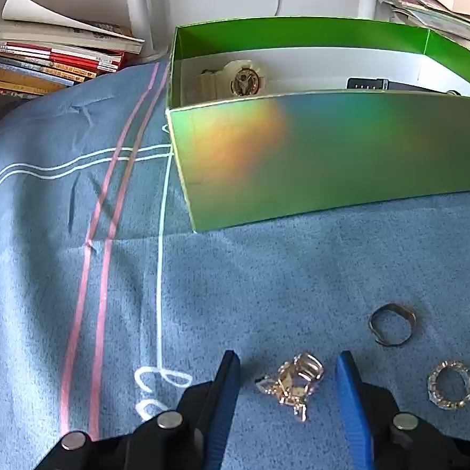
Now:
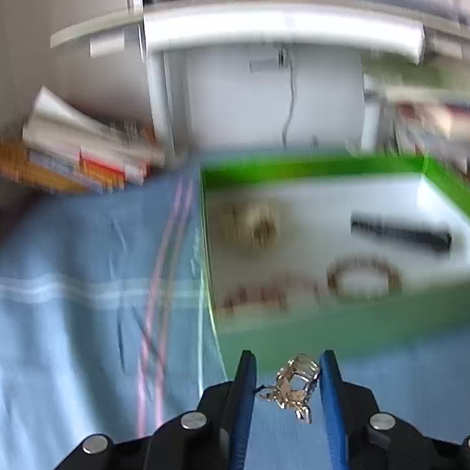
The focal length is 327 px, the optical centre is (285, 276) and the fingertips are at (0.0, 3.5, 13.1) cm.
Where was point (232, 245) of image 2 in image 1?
[210, 98]
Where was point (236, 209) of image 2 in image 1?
[215, 68]
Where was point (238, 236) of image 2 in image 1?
[216, 91]
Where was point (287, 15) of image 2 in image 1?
out of view
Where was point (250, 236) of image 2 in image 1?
[230, 86]
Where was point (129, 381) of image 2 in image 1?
[74, 241]
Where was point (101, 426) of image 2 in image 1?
[31, 294]
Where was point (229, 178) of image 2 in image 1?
[208, 37]
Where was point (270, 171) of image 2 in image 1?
[254, 30]
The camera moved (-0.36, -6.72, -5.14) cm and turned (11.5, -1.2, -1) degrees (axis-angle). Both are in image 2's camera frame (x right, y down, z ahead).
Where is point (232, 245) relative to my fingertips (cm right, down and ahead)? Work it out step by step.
In image 1: (210, 98)
Lens distortion: too large to triangulate
Estimated depth ≈ 31.4 cm
Right of the camera = (x - centre x) · depth / focal length = (232 - 285) · 31.4 / 327 = -5.1 cm
Down from the camera = (y - centre y) · depth / focal length = (245 - 276) · 31.4 / 327 = -3.0 cm
Offset = (right, down, depth) - fingertips = (-5.1, -3.0, 31.4) - (0.0, 3.5, 13.1) = (-5.1, -6.5, 18.3) cm
Between the fingers? no
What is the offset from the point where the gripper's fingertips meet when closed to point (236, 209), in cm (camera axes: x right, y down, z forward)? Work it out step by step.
In image 1: (215, 68)
Lens distortion: too large to triangulate
Estimated depth ≈ 33.9 cm
Right of the camera ≈ -5.2 cm
Down from the camera ≈ -7.1 cm
Offset = (right, down, depth) - fingertips = (-5.2, -7.1, 33.9) - (0.0, 3.5, 13.1) = (-5.2, -10.6, 20.8) cm
Between the fingers? no
